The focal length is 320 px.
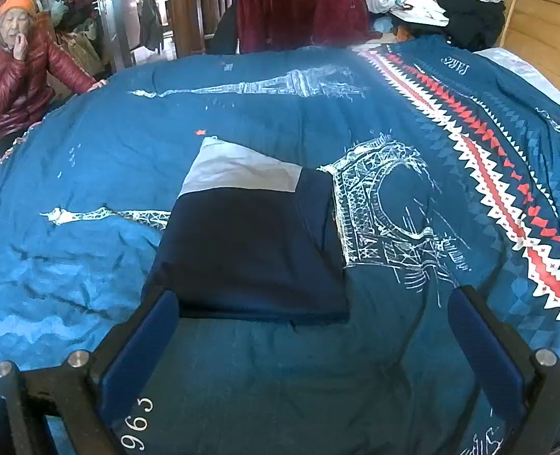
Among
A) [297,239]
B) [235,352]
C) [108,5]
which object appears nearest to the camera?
[235,352]

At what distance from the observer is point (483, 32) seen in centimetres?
102.7

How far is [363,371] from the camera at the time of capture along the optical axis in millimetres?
313

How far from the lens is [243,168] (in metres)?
0.553

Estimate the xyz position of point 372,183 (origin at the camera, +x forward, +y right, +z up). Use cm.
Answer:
(52.3, 15.9, 7.5)

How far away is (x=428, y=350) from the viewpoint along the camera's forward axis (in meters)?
0.311

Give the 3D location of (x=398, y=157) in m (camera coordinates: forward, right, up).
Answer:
(0.565, 0.226, 0.133)

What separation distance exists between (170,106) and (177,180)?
1.266ft

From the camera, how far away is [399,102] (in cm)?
74.1

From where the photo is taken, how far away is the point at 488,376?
0.230 ft

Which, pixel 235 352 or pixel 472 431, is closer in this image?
pixel 472 431

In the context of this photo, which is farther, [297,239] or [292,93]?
[292,93]

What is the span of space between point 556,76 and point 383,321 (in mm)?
1162

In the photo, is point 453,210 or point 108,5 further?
point 108,5

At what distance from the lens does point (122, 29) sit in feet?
7.234

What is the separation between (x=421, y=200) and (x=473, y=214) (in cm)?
9.4

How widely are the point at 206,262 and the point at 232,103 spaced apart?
57.9cm

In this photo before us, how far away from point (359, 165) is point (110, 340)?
0.538m

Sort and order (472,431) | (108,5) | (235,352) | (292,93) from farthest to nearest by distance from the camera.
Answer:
(108,5), (292,93), (235,352), (472,431)

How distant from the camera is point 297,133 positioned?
67.6 centimetres

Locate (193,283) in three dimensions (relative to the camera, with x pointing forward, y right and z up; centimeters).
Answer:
(38.1, -10.9, -7.0)

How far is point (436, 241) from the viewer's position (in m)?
0.415

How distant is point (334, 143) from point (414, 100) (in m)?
0.323
